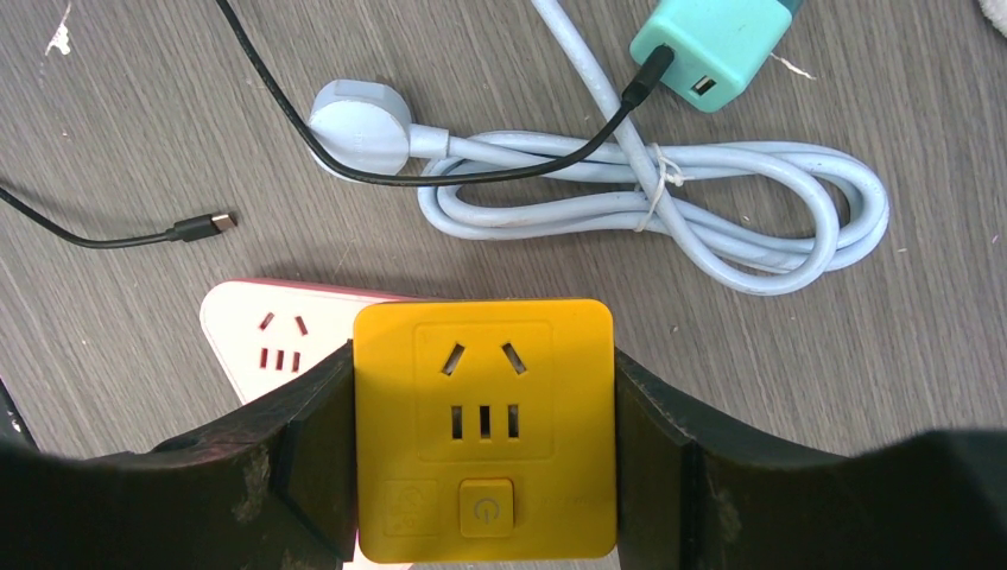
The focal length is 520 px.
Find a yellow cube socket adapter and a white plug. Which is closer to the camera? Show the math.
Yellow cube socket adapter: at (483, 374), depth ~ 11.5 cm
White plug: at (361, 125), depth ~ 17.4 cm
Compare the depths: 11.5 < 17.4
Closer: yellow cube socket adapter
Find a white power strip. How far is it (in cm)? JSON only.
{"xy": [278, 323], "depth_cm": 19.5}
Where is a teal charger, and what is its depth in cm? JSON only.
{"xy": [722, 35], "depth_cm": 16.7}
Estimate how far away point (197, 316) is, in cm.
22.9
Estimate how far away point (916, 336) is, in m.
0.217
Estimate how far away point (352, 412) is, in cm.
11.8
